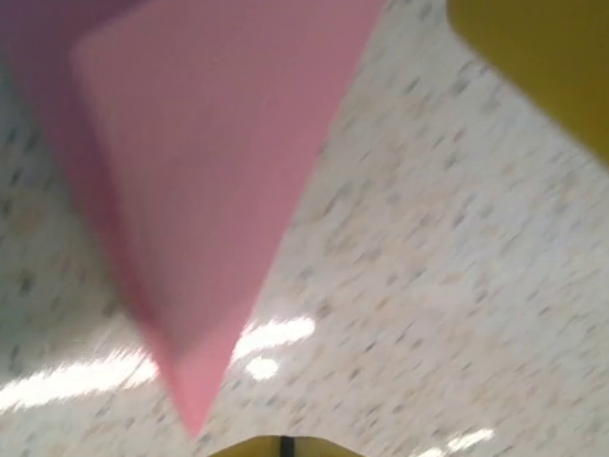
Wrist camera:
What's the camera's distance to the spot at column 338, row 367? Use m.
About 0.15 meters.
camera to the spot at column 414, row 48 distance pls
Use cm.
Approximately 14 centimeters.
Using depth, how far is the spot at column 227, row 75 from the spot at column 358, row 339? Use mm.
Best guess: 75 millimeters.
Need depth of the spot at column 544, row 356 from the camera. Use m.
That's 0.19 meters.
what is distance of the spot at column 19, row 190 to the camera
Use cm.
Depth: 10 centimeters.
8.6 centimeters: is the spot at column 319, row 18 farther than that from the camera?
Yes
